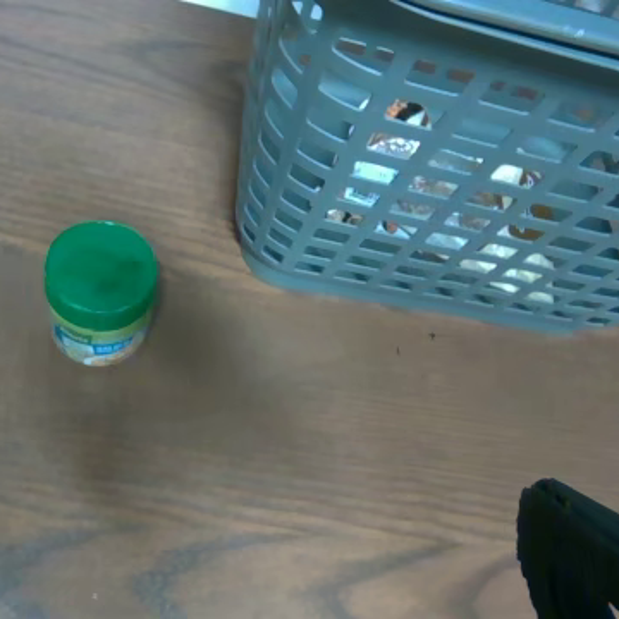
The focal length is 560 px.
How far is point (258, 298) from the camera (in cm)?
44.5
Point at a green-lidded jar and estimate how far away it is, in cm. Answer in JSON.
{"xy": [98, 265], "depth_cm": 33.1}
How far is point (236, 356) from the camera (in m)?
0.416
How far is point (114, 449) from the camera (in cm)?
36.4
